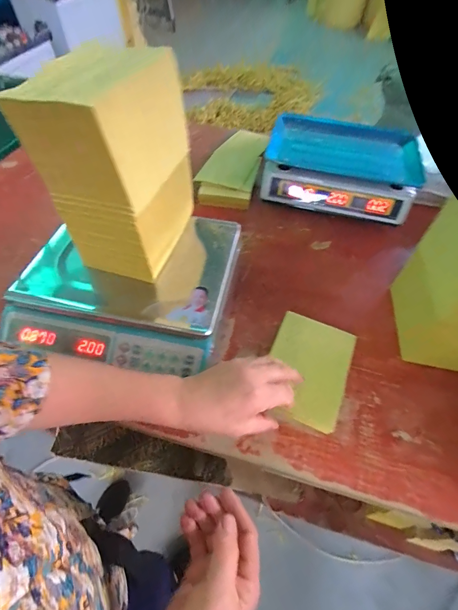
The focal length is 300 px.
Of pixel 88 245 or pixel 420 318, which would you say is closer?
pixel 88 245

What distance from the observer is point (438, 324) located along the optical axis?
1.518 feet

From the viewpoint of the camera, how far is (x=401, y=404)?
44.3 centimetres

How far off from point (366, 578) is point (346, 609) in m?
0.106

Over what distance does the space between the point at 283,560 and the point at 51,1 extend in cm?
261.1

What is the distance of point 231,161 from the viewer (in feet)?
2.532

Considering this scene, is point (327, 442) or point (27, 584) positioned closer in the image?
point (27, 584)

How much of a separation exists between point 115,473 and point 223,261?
41.04 inches

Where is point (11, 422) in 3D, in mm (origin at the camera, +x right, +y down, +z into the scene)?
(-194, 105, 271)

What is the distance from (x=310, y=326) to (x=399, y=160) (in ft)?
1.505

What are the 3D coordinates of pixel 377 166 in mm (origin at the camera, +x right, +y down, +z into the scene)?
(315, -294, 643)

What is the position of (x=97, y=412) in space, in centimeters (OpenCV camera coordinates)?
(-13.5, 11.0, 31.0)

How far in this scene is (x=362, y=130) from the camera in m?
0.702

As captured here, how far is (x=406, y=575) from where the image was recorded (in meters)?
0.968

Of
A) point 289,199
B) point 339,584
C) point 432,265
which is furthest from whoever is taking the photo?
point 339,584

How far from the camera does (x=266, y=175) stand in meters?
0.682

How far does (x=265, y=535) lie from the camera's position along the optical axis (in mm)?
1024

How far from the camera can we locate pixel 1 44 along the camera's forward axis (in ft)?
4.904

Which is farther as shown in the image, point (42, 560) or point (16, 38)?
point (16, 38)

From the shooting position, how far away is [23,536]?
7.93 inches

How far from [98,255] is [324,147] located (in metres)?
0.544

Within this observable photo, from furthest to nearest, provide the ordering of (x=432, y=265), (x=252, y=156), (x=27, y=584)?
(x=252, y=156)
(x=432, y=265)
(x=27, y=584)

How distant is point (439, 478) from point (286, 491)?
50.2 centimetres
